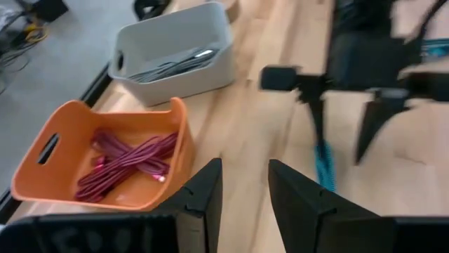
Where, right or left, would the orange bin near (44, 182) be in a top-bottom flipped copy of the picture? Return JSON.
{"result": "left"}
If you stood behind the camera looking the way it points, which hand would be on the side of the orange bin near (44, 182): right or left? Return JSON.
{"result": "left"}
